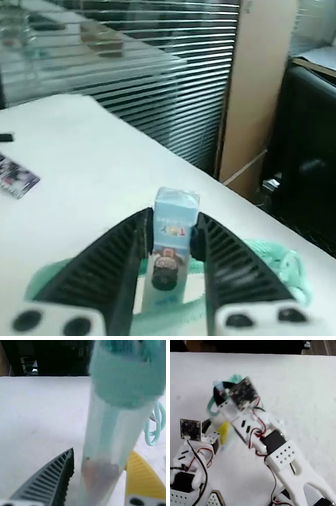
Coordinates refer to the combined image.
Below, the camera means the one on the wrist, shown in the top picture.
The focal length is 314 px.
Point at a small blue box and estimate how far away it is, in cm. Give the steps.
Position in the image: (176, 203)
Endpoints: (152, 248), (190, 254)
Size in the image = √((190 - 152)² + (254 - 248)²) = 38 px
Real size ≈ 1.6 cm
Depth = focal length × real size / size in the image = 314 × 1.6 / 38 = 13.2 cm
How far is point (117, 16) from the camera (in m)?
0.69
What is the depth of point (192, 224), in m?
0.13
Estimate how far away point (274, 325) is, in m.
0.07
